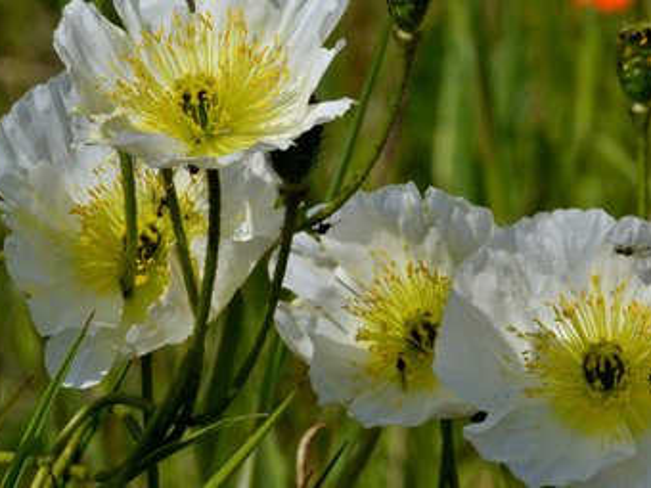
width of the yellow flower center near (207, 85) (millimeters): 36
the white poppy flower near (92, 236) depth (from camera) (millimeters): 537
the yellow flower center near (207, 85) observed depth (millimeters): 522
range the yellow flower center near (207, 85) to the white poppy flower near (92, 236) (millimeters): 40
